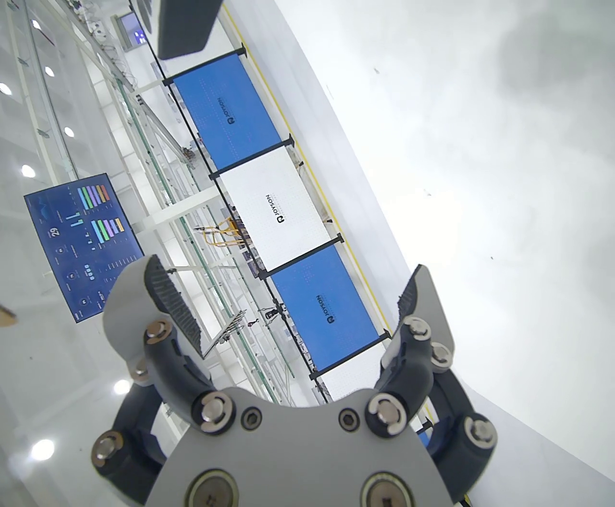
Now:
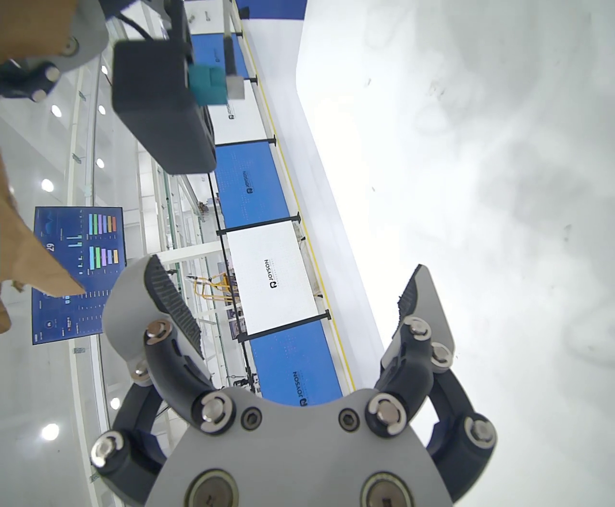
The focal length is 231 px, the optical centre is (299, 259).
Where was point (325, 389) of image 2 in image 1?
[349, 306]
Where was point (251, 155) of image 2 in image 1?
[222, 76]
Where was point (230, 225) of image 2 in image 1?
[222, 166]
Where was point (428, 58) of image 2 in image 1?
out of view
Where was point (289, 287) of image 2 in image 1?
[296, 219]
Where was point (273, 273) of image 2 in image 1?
[277, 207]
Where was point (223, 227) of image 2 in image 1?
[214, 170]
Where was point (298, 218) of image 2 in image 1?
[291, 141]
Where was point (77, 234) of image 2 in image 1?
[74, 212]
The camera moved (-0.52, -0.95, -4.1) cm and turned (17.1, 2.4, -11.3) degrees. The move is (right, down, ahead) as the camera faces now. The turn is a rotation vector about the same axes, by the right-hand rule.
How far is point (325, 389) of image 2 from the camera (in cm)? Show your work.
In image 1: (349, 306)
Lens distortion: small
Corrected for the turn = (349, 306) rotated by (-17.1, -2.4, 11.3) degrees = (326, 393)
Shift in y = 393 − 389 = 4 px, too small to triangulate
Estimated depth ≈ 268.1 cm
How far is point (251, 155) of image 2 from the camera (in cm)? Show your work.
In image 1: (222, 76)
Lens distortion: too large to triangulate
Estimated depth ≈ 344.4 cm
